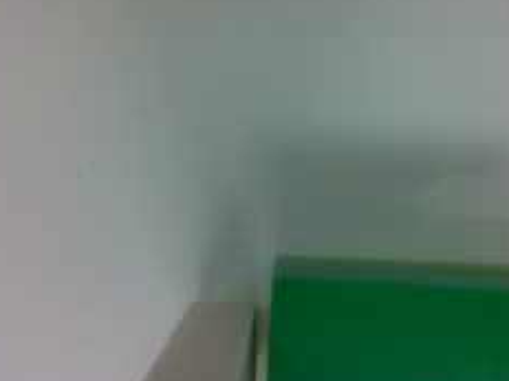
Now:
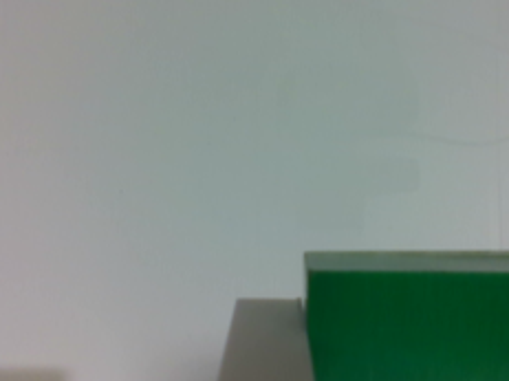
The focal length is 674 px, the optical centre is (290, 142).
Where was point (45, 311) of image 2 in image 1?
out of view
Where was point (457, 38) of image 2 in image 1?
out of view
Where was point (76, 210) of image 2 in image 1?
out of view
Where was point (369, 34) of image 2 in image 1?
out of view
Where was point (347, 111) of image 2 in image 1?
[414, 94]
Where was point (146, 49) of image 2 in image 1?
out of view
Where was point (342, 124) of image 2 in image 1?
[403, 126]
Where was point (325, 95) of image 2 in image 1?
[360, 56]
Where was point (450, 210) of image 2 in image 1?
out of view
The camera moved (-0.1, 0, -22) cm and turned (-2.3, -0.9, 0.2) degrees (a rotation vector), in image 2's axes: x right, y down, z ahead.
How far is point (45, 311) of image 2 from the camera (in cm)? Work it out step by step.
In image 1: out of view, so can't triangulate
Depth ≈ 37.7 cm
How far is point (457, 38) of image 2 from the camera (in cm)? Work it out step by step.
In image 1: out of view, so can't triangulate
Depth ≈ 37.2 cm
